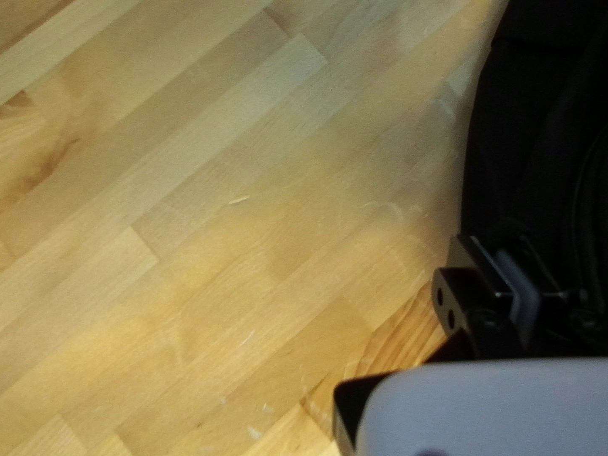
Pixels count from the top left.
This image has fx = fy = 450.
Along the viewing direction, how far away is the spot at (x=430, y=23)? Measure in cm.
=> Around 28.7 cm.
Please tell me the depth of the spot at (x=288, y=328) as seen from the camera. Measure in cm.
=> Around 25.2 cm.
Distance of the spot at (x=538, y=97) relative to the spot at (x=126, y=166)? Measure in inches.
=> Around 9.8 in.
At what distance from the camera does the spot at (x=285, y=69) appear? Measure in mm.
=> Around 281 mm.
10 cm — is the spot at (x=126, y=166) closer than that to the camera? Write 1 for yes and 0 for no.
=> 0
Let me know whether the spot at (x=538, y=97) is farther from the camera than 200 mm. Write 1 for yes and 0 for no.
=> 1
